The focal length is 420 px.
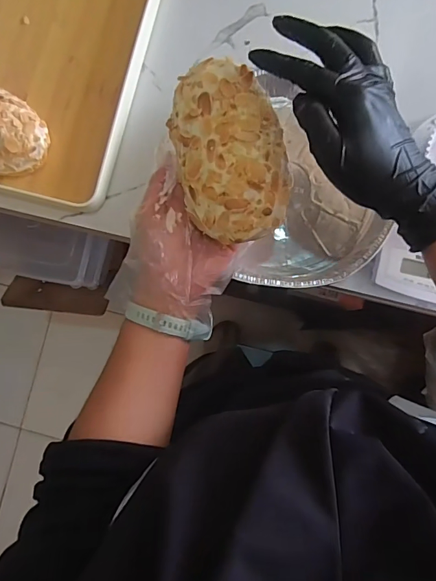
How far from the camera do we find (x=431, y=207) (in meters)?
0.271

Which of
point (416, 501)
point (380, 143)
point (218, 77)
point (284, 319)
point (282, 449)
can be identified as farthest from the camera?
point (284, 319)

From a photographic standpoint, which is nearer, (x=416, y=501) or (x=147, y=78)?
(x=416, y=501)

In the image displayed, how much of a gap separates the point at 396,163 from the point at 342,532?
214mm

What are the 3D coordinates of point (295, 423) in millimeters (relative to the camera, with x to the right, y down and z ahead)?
(37, 64, 206)

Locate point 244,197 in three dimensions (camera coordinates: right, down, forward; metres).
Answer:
(0.020, -0.070, 0.314)

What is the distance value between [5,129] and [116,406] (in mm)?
296

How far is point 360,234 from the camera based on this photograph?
43.3cm

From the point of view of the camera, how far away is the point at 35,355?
1.307m

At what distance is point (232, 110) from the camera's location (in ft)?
1.011

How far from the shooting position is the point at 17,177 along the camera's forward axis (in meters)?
0.456

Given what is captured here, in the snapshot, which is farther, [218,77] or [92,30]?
[92,30]

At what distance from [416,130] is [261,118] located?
188mm

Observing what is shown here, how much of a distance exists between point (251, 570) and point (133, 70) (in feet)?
1.477

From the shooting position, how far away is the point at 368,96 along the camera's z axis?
10.54 inches

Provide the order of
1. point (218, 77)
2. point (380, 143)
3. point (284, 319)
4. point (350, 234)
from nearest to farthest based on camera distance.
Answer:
point (380, 143) < point (218, 77) < point (350, 234) < point (284, 319)

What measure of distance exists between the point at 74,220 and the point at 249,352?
0.864 metres

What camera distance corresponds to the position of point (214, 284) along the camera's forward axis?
1.154ft

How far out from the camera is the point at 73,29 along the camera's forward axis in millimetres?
469

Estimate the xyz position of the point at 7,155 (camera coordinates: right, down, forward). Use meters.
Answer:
(-0.214, -0.137, 0.423)

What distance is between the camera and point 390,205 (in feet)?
0.925

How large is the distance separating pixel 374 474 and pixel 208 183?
0.221 meters

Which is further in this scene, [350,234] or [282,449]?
[350,234]
